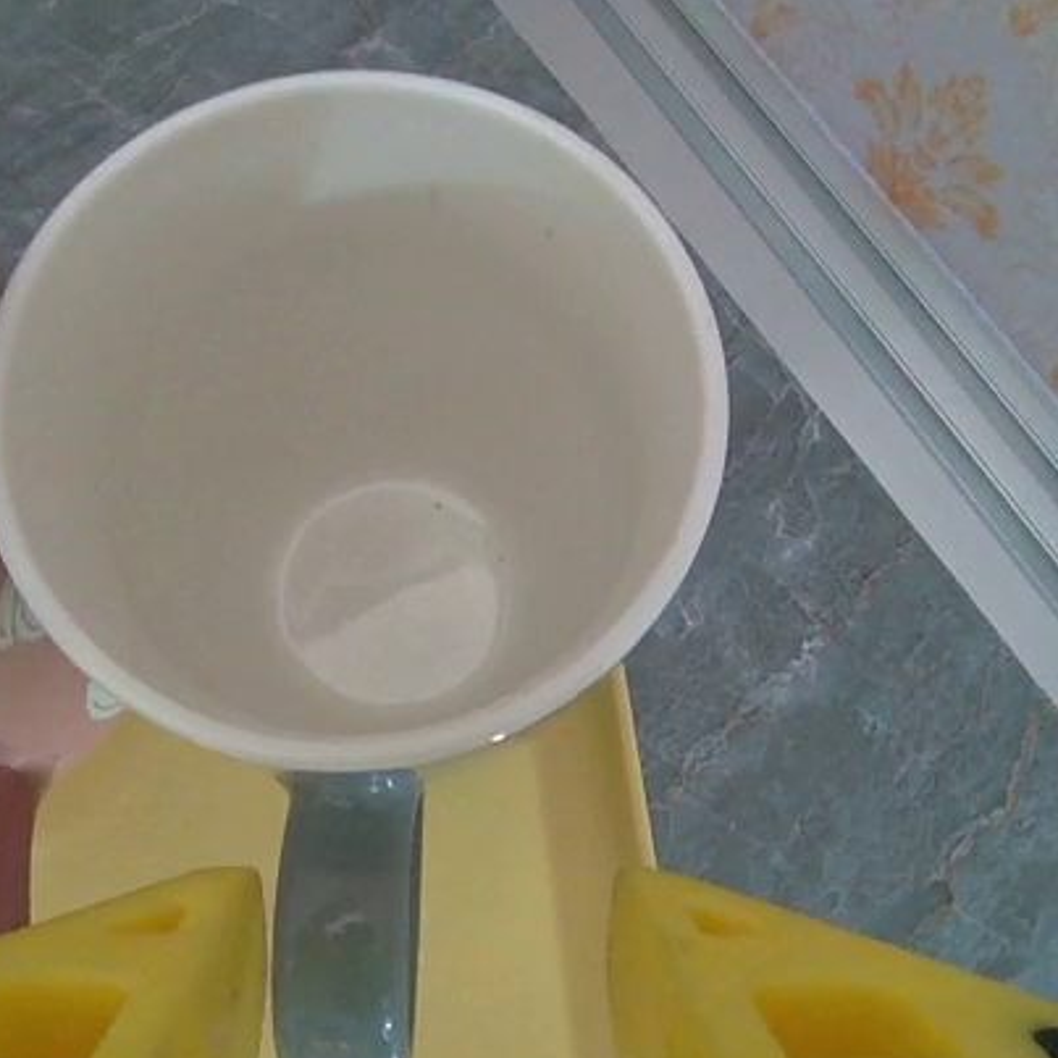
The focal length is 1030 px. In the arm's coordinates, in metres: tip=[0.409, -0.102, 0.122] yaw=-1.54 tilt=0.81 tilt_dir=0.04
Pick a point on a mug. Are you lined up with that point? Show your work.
Mug: at (234, 502)
Where the gripper would land if it went straight down: (453, 914)
Offset right in the picture: about -0.031 m
Offset up in the picture: about 0.056 m
Picture right, in the arm's axes = (cos(yaw), sin(yaw)) = (cos(-1.54), sin(-1.54)) = (0.031, -1.000)
Picture up, in the arm's axes = (-sin(yaw), cos(yaw)) = (1.000, 0.031)
Move = offset right * picture right + offset up * picture up = -0.031 * (0.031, -1.000) + 0.056 * (1.000, 0.031) = (0.055, 0.033) m
New position = tip + move = (0.409, -0.102) + (0.055, 0.033) = (0.464, -0.069) m
Length of the move = sqrt(0.055^2 + 0.033^2) = 0.064 m
Lined up (within 0.02 m)? 0.064 >= 0.02, so no
